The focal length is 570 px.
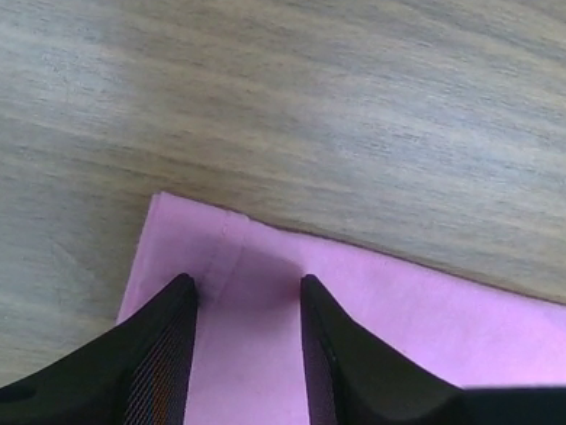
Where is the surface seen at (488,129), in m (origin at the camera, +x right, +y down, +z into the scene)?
(0.057, -0.023, 0.159)

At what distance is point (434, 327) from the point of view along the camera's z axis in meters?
0.17

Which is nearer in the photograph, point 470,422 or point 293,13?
point 470,422

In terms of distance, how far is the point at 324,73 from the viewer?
0.482 feet

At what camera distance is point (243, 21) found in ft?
0.46

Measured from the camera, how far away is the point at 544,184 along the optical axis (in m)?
0.17

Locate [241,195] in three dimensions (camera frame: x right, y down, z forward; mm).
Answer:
(-11, -5, 151)

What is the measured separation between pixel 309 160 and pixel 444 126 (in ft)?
0.13

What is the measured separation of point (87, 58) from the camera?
0.445ft

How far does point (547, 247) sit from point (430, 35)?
0.243ft

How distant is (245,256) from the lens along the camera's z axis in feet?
0.50

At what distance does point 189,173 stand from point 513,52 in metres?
0.09

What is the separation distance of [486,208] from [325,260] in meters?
0.05

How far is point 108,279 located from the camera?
0.15m

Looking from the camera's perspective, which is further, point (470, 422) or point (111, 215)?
point (111, 215)

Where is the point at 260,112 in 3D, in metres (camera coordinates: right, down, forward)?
(-0.006, -0.026, 0.146)

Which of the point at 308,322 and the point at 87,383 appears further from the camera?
the point at 308,322

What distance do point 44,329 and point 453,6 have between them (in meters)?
0.14

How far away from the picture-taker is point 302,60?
0.14 m

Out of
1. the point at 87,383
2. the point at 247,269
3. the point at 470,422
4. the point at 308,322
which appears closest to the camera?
the point at 470,422

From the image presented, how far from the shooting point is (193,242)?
0.493ft

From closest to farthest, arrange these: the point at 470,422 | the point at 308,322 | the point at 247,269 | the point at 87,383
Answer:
the point at 470,422, the point at 87,383, the point at 308,322, the point at 247,269

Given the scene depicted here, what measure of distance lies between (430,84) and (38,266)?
0.374ft
